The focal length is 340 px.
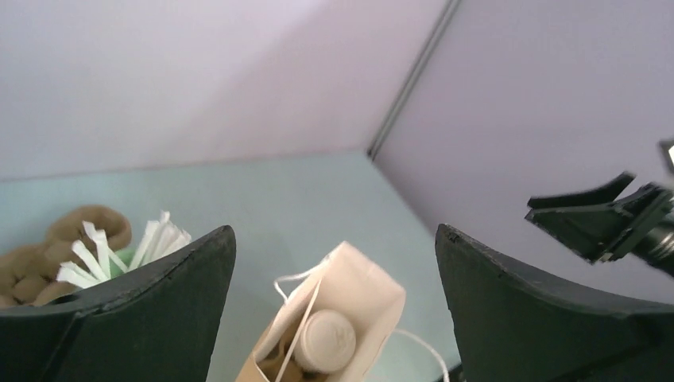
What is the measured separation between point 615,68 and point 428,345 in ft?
2.265

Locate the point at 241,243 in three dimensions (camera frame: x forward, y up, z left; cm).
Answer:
(76.3, -11.3, 21.8)

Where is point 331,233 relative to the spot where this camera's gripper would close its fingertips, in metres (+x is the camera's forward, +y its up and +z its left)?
(0.733, -0.088, 0.016)

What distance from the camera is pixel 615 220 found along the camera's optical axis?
13.73 inches

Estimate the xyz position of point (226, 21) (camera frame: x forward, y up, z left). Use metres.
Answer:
(0.662, 0.334, 0.218)

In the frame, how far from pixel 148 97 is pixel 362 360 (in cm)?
63.9

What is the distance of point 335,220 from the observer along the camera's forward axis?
0.920 metres

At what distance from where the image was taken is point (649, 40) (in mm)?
635

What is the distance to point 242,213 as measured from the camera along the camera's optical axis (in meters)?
0.821

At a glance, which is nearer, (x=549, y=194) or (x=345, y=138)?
(x=549, y=194)

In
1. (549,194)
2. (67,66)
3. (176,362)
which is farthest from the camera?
(549,194)

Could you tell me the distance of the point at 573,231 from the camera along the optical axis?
0.372 meters

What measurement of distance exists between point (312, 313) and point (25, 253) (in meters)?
0.461

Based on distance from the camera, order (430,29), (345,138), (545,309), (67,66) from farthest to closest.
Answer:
(345,138) → (430,29) → (67,66) → (545,309)

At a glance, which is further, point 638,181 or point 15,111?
point 638,181

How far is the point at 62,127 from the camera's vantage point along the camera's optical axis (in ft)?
2.130

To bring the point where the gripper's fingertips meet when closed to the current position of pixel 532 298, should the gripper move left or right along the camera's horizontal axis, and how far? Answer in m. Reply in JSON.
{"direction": "right", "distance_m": 0.045}

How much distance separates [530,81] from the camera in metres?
0.806

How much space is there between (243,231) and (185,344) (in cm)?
71.0

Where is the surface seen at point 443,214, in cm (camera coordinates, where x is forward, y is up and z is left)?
(105.8, -6.8, -32.6)

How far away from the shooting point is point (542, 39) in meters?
0.773

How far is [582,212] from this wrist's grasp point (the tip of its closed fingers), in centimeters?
34.1

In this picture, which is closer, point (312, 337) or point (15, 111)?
point (312, 337)

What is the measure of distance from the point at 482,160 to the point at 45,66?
96.2 centimetres

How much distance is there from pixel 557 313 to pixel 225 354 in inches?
24.99

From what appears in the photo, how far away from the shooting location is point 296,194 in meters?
0.934

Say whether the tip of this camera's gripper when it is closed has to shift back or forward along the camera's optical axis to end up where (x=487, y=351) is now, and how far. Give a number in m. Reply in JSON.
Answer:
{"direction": "back", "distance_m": 0.051}
